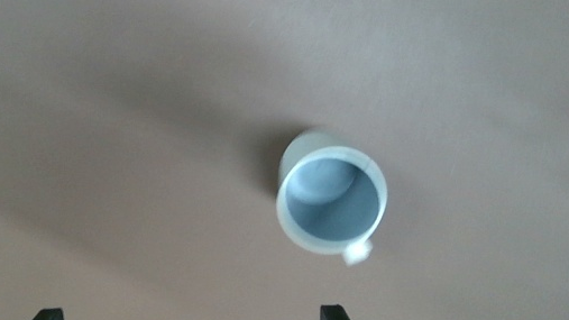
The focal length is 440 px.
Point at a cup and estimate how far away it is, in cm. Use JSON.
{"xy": [333, 186], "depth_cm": 41.8}
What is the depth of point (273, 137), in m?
0.424
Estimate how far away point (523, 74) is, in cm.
38.3
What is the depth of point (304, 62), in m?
0.401
